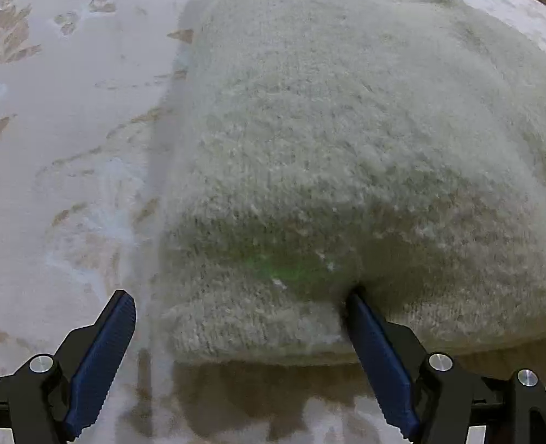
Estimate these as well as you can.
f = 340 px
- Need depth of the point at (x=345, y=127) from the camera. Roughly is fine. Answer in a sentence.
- From the viewpoint of this photo, the point at (x=345, y=127) is 101 mm away.
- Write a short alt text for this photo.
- A robot gripper's fingers reach toward a soft, fuzzy, pale grey piece of fabric.
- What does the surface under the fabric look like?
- It is a pale, whitish surface with faint brownish streaks.
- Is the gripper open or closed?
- Open
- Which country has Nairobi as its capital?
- Kenya
